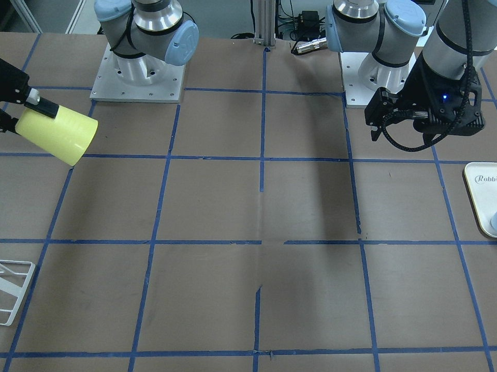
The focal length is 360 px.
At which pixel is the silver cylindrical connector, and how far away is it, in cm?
(317, 44), 117.0 cm
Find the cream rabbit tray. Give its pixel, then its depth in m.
(490, 185), 0.954 m
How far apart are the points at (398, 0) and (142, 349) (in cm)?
103.1
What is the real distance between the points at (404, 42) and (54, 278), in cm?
102.3
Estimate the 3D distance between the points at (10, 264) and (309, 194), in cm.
69.5
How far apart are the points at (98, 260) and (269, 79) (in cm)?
69.3
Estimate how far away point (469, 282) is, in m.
0.828
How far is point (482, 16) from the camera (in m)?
0.376
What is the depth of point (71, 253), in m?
0.820
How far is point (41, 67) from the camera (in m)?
1.094
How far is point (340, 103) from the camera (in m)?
1.084
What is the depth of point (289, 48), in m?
1.182
